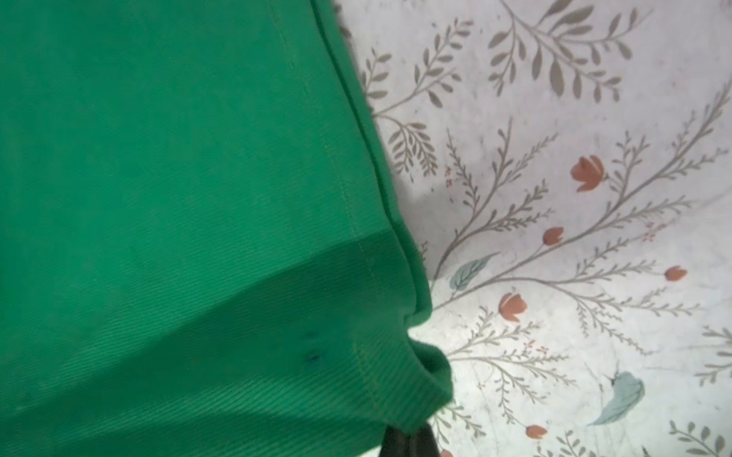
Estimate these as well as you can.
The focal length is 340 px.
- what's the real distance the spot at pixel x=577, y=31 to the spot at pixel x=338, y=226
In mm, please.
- approx. 111 millimetres
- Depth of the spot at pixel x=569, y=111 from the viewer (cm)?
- approx. 11.8 centimetres
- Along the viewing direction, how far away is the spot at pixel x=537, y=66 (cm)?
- approx. 11.9 centimetres
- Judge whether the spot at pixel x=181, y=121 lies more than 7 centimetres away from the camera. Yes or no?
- yes
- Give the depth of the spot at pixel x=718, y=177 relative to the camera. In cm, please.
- approx. 10.6 centimetres
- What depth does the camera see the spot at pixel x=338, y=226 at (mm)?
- approx. 147 millimetres
